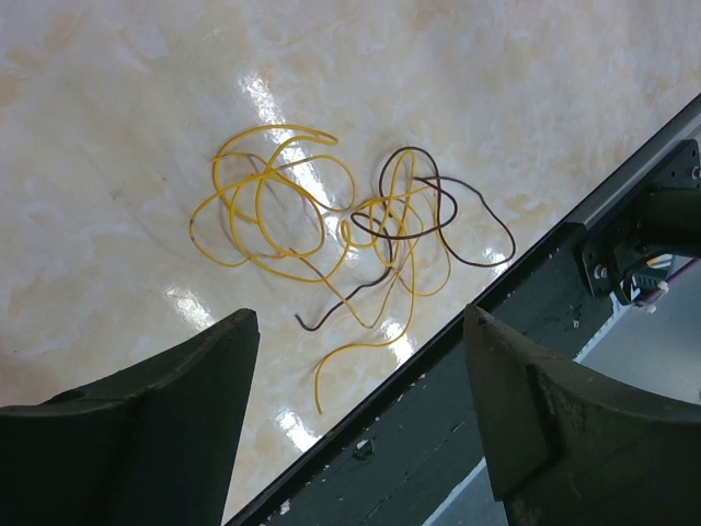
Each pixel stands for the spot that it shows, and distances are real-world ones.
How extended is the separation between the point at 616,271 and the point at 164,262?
38.3cm

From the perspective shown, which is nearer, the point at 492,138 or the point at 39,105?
the point at 39,105

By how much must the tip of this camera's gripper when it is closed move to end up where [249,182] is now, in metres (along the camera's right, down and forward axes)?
(-0.058, -0.063, 0.081)

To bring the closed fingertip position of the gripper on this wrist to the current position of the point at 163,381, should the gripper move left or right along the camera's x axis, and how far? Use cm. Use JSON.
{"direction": "left", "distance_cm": 3.9}

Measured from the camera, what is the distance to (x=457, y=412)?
1.127ft

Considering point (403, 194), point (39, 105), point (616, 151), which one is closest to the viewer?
point (39, 105)

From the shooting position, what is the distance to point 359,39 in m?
0.244

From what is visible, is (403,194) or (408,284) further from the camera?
(408,284)

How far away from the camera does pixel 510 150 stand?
32.1 cm

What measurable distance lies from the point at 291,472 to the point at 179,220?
0.595 ft

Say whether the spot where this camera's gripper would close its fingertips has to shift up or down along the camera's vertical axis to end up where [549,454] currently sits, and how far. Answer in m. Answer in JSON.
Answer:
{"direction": "down", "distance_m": 0.017}

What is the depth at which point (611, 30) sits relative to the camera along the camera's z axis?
0.350m

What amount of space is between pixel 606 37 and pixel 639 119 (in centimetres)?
9.0

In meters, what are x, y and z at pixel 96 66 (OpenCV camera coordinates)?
(-0.114, -0.087, 0.187)

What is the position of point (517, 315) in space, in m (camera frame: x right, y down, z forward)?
(0.136, 0.043, 0.359)

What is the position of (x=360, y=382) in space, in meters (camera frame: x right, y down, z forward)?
(0.003, 0.082, 0.296)

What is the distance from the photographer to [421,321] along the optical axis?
31.1cm

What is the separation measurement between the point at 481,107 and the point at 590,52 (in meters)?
0.128

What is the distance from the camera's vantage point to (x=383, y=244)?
28.2 cm

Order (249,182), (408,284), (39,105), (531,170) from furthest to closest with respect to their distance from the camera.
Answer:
(531,170)
(408,284)
(249,182)
(39,105)

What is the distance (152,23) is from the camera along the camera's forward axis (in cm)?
19.4

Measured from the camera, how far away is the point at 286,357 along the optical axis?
0.263 meters

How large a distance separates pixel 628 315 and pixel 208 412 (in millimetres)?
474

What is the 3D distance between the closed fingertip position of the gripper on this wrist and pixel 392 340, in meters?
0.146

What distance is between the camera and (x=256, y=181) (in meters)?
0.232

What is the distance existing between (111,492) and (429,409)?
0.291 metres

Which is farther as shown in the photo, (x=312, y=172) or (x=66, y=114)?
(x=312, y=172)
